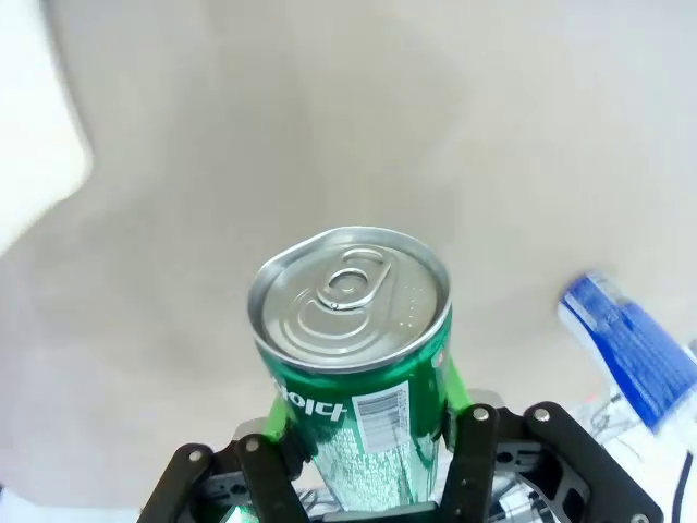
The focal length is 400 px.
### Determine the distance from the surface at column 402, row 117 to the surface at column 395, row 289.
4.3 inches

### How much distance separates the camera from the surface at column 345, row 372?
3.4 inches

### From where the camera stands, is the surface at column 273, row 319 or the surface at column 551, row 244 closer?
the surface at column 273, row 319

### How much larger is the depth of the surface at column 402, row 117 than that of the surface at column 419, row 415?
2.9 inches

### i need the depth for the surface at column 395, row 289
4.0 inches

### Give me the depth of the surface at column 142, row 353.
9.0 inches

